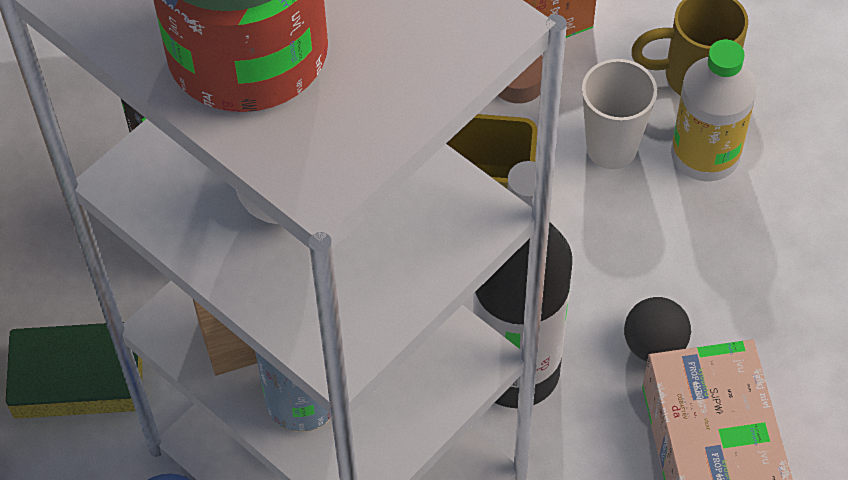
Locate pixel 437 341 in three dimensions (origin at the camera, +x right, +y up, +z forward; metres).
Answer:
(0.010, -0.075, 1.353)

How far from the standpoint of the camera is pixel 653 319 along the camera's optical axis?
5.056 feet

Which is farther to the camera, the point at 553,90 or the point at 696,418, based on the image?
the point at 696,418

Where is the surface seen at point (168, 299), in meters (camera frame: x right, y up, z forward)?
(-0.190, -0.044, 1.374)

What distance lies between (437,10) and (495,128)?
2.056 ft

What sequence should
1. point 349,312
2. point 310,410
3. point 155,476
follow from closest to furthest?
point 349,312
point 310,410
point 155,476

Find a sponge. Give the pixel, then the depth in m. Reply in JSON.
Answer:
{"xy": [65, 372], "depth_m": 1.550}

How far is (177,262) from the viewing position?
1.160 meters

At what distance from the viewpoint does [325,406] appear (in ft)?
3.678

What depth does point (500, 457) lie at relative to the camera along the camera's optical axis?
152.1 cm

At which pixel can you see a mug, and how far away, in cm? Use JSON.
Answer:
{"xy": [696, 27], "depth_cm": 172.7}

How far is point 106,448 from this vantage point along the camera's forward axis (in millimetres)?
1548

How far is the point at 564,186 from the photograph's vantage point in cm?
167.6

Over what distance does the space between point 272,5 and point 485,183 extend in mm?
312

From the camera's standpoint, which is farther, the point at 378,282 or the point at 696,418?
the point at 696,418

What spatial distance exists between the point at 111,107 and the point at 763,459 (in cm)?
68.9

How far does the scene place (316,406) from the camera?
1.285 metres

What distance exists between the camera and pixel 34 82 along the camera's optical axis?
1.084 metres

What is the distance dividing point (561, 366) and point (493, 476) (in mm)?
126
